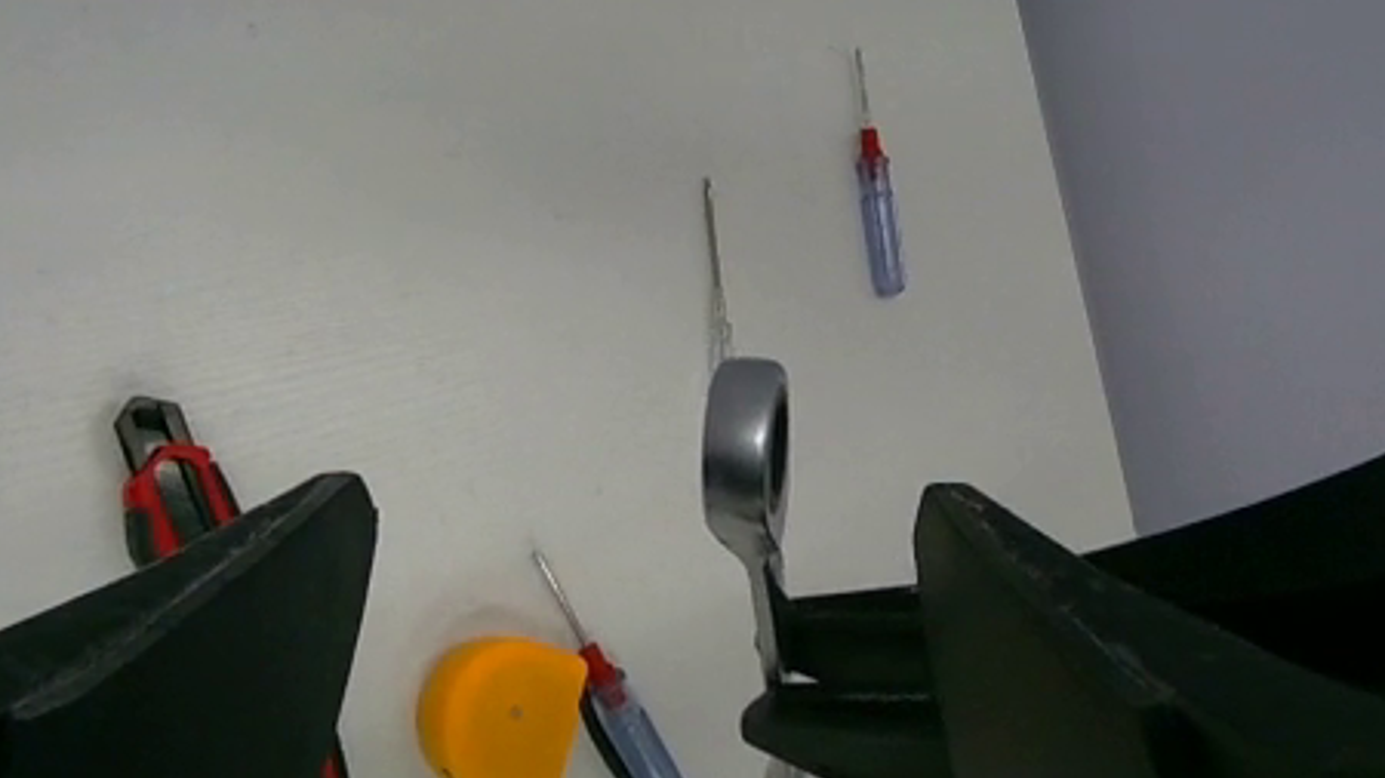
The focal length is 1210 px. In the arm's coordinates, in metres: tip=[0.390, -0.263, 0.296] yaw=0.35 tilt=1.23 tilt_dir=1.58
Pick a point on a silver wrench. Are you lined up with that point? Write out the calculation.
Silver wrench: at (746, 425)
Going straight down, the gripper lands at: (645, 502)
Gap right in the picture ≈ 0.004 m
Gap up in the picture ≈ 0.009 m
Picture right, in the arm's axes = (cos(yaw), sin(yaw)) = (cos(0.35), sin(0.35)) = (0.939, 0.343)
Picture up, in the arm's axes = (-sin(yaw), cos(yaw)) = (-0.343, 0.939)
Move = gap right · picture right + gap up · picture up = 0.004 · (0.939, 0.343) + 0.009 · (-0.343, 0.939) = (0.001, 0.010) m
Goal = tip + move = (0.390, -0.263) + (0.001, 0.010) = (0.391, -0.253) m
Distance to move = √(0.001² + 0.010²) = 0.010 m
Lined up (within 0.02 m)? 0.010 < 0.02, so yes
